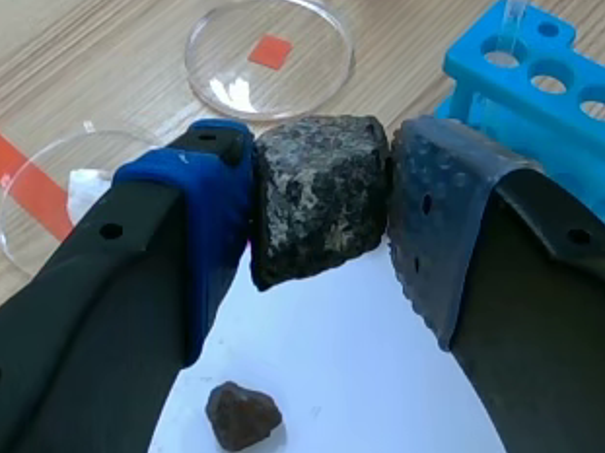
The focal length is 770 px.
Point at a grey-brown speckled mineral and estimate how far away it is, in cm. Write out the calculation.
Pixel: (321, 166)
Edge pixels: (320, 117), (320, 271)
Apparent size = 271 − 117 = 154 px
True size ≈ 2.9 cm
Distance from the camera = focal length × true size ÷ apparent size = 770 × 2.9 ÷ 154 = 14.5 cm
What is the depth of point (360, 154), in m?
0.138
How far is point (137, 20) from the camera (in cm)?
44.9
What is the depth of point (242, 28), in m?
0.440
